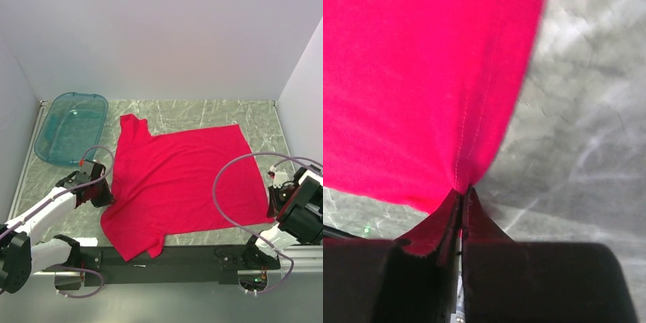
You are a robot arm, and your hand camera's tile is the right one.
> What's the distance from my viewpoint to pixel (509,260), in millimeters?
32 millimeters
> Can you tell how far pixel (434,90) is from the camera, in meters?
0.11 meters
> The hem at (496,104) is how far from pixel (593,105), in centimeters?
4 centimeters
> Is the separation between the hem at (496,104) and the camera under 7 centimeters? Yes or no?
No
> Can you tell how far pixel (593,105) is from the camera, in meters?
0.10 meters
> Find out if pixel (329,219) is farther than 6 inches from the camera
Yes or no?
Yes
